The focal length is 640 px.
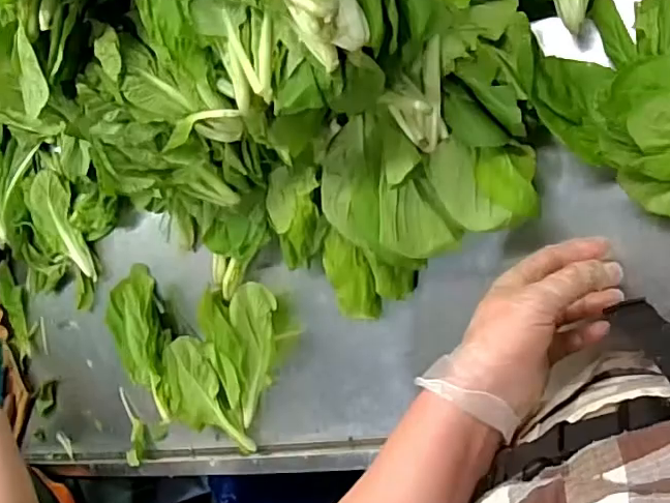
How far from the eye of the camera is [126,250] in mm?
746

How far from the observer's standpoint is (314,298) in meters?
0.616

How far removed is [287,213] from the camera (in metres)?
0.552

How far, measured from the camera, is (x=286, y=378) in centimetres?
64.2

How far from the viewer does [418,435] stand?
0.364 meters

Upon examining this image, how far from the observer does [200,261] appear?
2.219ft

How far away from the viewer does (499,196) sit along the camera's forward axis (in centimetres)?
45.8

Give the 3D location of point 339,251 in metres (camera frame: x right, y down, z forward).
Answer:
(0.004, 0.000, 0.556)

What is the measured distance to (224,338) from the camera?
64.8cm

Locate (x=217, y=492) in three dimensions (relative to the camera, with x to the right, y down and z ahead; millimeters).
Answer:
(-219, 376, 1004)

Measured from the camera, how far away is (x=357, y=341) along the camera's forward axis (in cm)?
59.2
